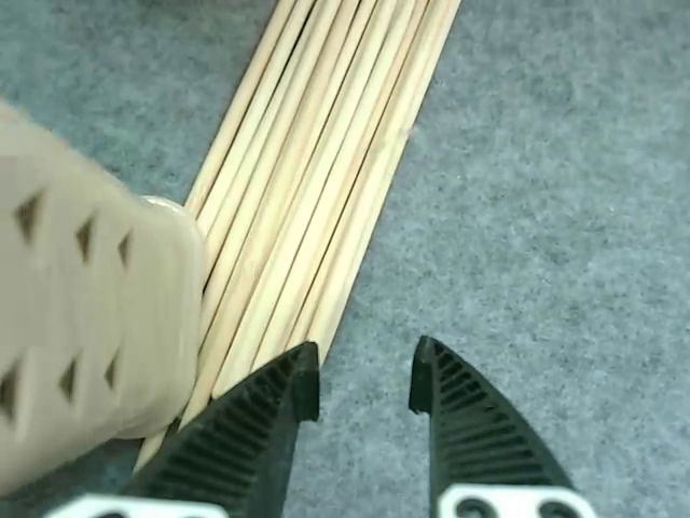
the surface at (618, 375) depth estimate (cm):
16.9
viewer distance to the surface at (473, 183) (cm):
18.4
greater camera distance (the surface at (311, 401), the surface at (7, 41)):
surface at (7, 41)
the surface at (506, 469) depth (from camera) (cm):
8.5
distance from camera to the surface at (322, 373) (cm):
16.3
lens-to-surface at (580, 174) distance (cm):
18.8
